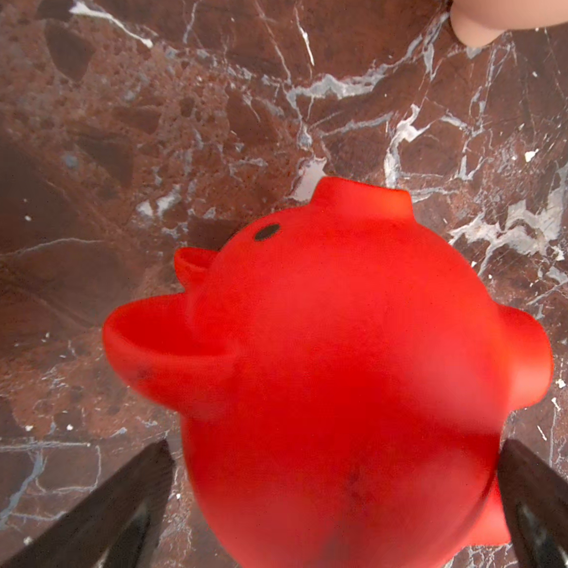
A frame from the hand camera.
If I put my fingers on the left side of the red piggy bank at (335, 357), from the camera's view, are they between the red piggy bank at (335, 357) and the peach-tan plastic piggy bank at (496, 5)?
no

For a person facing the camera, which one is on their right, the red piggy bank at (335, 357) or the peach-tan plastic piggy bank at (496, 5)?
the red piggy bank

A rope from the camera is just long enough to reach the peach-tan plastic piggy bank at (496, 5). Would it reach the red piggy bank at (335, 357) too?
yes

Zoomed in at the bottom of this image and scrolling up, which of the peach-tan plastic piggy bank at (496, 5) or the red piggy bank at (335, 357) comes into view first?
the red piggy bank

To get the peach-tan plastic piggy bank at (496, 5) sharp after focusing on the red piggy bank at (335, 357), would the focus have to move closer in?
no

